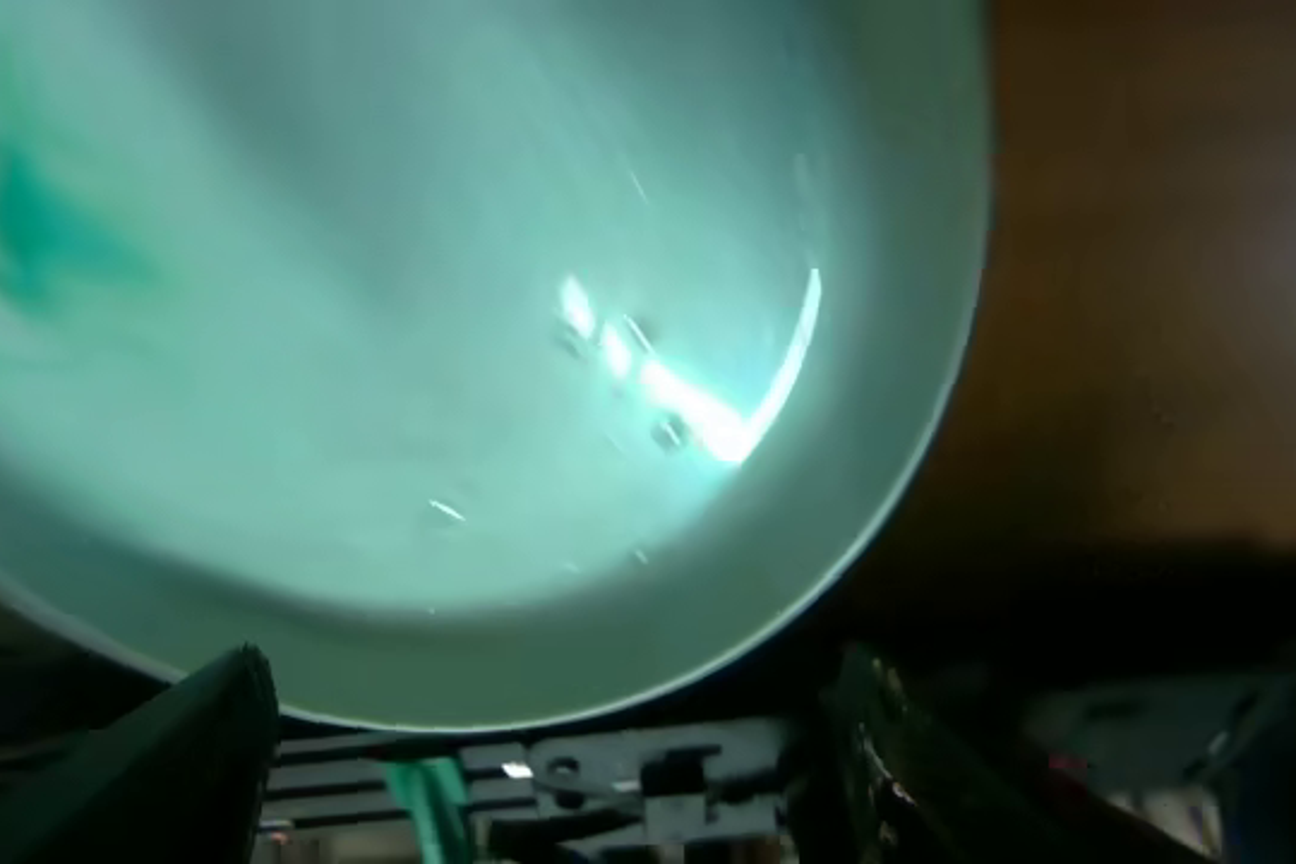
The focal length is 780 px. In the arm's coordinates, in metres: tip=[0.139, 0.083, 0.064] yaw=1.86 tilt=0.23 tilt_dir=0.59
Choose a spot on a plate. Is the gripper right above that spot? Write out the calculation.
Plate: at (382, 361)
Going straight down, the gripper lands at: (520, 404)
Error right in the picture ≈ -0.024 m
Error up in the picture ≈ 0.009 m
Picture right, in the arm's axes = (cos(yaw), sin(yaw)) = (cos(1.86), sin(1.86)) = (-0.285, 0.958)
Picture up, in the arm's axes = (-sin(yaw), cos(yaw)) = (-0.958, -0.285)
Move = error right * picture right + error up * picture up = -0.024 * (-0.285, 0.958) + 0.009 * (-0.958, -0.285) = (-0.002, -0.026) m
Target = tip + move = (0.139, 0.083) + (-0.002, -0.026) = (0.137, 0.057) m
Length of the move = sqrt((-0.002)^2 + (-0.026)^2) = 0.026 m
Lined up (within 0.02 m)? 0.026 >= 0.02, so no
